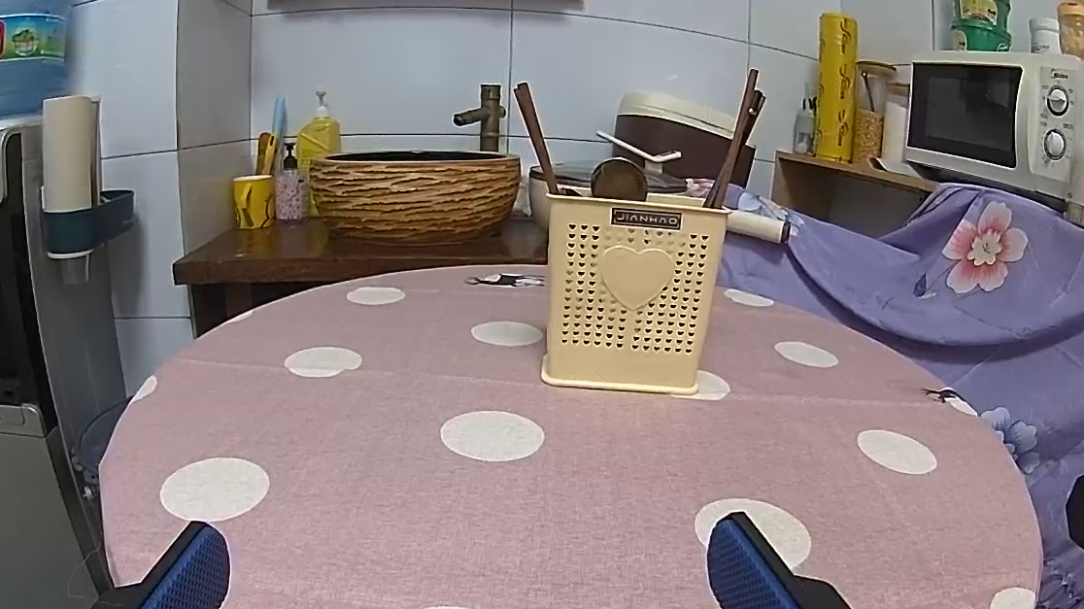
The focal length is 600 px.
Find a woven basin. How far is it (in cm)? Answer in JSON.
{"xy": [414, 195], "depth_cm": 90.2}
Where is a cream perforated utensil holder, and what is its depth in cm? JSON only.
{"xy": [632, 305], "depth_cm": 44.9}
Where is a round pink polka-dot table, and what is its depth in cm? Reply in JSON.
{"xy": [569, 475], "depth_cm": 36.2}
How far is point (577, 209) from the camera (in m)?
0.428
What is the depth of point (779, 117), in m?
1.287
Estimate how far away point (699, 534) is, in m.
0.304
